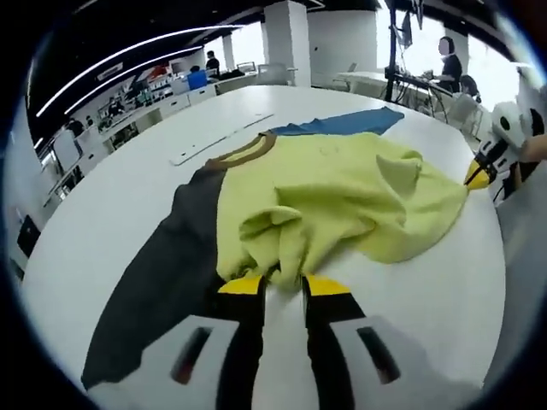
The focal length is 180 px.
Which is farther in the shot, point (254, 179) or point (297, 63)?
point (297, 63)

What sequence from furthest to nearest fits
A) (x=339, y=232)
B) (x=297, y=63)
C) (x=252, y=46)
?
1. (x=252, y=46)
2. (x=297, y=63)
3. (x=339, y=232)

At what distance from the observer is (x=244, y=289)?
0.290 ft

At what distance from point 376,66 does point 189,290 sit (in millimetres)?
5173

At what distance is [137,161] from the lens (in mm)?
376

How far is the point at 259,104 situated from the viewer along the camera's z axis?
552 millimetres

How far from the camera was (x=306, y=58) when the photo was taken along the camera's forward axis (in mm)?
3419

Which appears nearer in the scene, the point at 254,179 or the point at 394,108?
the point at 254,179

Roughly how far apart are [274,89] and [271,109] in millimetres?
407

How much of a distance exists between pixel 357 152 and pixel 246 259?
23.5 centimetres

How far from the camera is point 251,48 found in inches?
156.12

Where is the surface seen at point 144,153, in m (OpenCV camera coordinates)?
(-0.408, -0.140, 0.407)

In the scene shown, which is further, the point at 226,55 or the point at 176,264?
the point at 226,55

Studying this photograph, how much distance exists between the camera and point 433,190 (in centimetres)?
19.3

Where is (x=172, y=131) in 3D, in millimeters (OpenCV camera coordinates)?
(-372, -236, 498)

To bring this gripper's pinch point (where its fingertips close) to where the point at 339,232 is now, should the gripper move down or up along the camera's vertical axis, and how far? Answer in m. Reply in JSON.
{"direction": "up", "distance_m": 0.023}

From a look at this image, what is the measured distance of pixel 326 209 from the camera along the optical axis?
15.4 cm

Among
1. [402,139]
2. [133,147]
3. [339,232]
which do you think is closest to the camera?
[339,232]

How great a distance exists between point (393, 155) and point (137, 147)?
2.444ft

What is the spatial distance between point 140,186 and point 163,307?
0.262 meters

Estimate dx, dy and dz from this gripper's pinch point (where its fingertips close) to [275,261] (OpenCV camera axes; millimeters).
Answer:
(-2, -1, 16)

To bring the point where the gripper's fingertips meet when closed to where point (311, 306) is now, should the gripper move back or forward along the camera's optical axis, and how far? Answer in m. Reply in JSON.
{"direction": "back", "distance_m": 0.049}

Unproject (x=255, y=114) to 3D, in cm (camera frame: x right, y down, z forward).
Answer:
(-7.5, -24.1, 46.5)

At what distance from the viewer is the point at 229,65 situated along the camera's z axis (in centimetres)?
476.5

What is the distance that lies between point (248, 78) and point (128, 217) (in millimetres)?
2930

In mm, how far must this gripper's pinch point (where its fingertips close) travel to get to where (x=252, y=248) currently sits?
32

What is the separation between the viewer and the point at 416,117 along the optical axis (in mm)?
441
